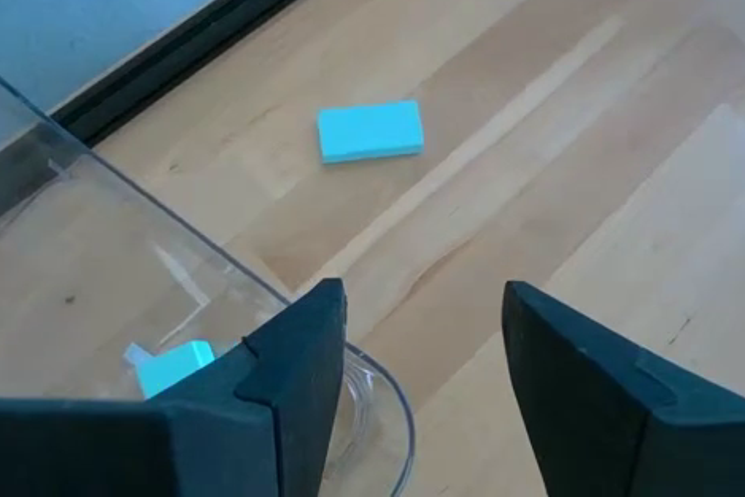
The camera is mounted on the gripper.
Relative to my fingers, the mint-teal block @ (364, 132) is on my left.
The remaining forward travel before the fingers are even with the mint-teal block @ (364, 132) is 21 cm.
